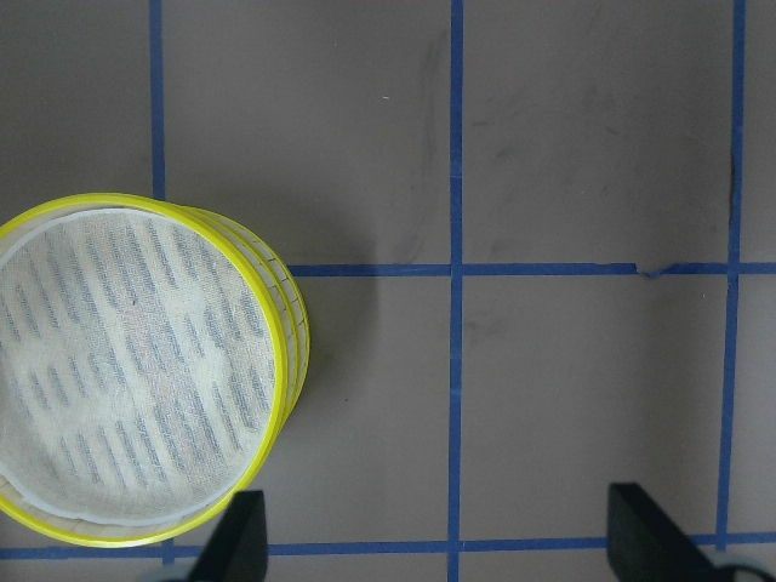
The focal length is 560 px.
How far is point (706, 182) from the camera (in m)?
0.470
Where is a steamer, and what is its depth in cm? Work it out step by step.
Position in the image: (141, 364)
Opposite edges: (155, 200), (155, 541)
Apparent size = 541 - 200 = 341 px
True size ≈ 21.2 cm
Depth = focal length · true size / apparent size = 560 · 21.2 / 341 = 34.8 cm
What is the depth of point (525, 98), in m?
0.460
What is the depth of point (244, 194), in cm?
45.8
